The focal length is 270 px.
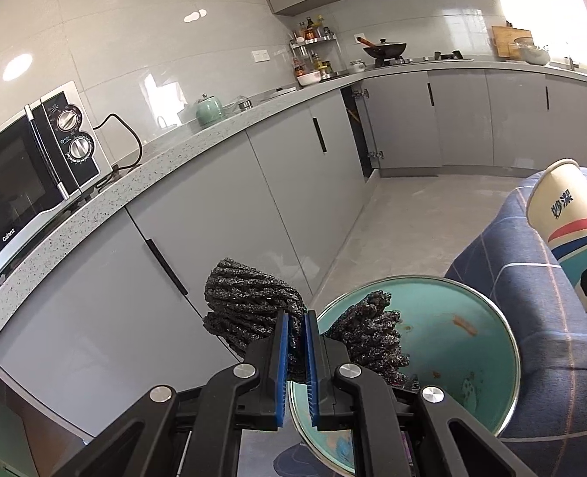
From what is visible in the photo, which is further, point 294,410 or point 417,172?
point 417,172

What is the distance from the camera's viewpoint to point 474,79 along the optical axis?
1.12m

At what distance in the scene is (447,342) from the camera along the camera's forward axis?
0.26 metres

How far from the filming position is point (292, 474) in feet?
1.15

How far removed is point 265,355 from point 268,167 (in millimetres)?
730

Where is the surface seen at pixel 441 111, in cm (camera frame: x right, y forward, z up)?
(92.3, 137.0, 80.8)

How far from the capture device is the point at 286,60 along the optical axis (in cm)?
175.8

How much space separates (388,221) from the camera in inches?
55.88

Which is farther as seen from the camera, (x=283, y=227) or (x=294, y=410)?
(x=283, y=227)

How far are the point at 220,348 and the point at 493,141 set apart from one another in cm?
185.0

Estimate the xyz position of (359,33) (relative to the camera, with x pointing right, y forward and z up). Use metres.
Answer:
(0.530, 1.671, 1.677)

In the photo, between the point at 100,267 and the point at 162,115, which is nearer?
the point at 100,267

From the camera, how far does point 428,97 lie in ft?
4.44

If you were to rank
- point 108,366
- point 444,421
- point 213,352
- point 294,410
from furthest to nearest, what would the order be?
1. point 213,352
2. point 108,366
3. point 294,410
4. point 444,421

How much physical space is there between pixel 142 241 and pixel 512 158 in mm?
1984

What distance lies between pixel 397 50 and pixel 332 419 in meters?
2.04

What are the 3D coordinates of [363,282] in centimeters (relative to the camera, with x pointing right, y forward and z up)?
(29.9, 111.3, -18.5)

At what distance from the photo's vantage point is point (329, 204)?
3.673ft

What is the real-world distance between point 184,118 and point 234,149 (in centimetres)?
70.6

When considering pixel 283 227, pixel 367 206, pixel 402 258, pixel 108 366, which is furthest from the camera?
pixel 367 206

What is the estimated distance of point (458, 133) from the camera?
1.40 metres

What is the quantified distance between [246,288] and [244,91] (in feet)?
5.33

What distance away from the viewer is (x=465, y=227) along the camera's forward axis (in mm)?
1174
